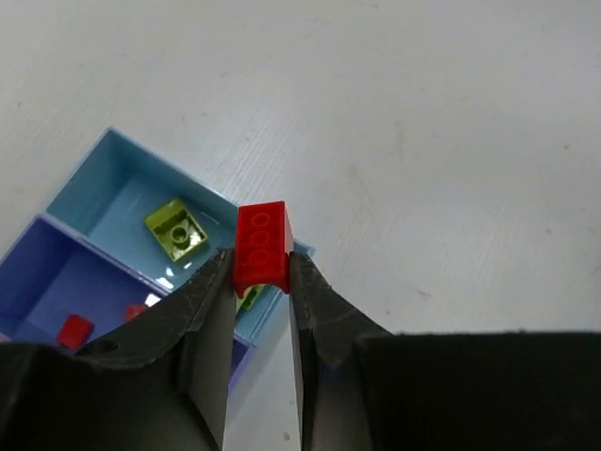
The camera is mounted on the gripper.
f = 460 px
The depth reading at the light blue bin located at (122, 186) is 14.4 inches.
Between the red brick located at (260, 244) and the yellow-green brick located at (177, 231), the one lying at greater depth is the yellow-green brick.
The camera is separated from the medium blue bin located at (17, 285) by 12.1 inches.
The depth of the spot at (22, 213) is 13.9 inches.
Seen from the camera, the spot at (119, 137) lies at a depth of 12.2 inches.
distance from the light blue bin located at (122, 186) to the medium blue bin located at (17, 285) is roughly 4.2 inches
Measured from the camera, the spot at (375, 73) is 17.1 inches away.
